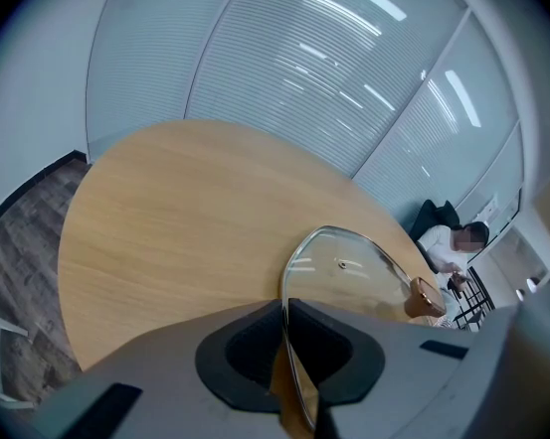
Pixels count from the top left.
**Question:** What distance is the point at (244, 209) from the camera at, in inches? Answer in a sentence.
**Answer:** The depth is 7.3 inches.

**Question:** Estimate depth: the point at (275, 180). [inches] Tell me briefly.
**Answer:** Roughly 11.4 inches.

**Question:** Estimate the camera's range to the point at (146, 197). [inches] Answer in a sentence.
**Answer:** That's 5.2 inches.

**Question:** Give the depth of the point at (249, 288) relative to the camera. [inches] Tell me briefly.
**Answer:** 4.5 inches, roughly.

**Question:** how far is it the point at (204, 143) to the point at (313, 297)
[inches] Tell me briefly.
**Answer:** Close to 13.2 inches.

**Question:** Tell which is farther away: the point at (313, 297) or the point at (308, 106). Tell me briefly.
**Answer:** The point at (308, 106).

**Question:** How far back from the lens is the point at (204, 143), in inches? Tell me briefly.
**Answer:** About 11.1 inches.

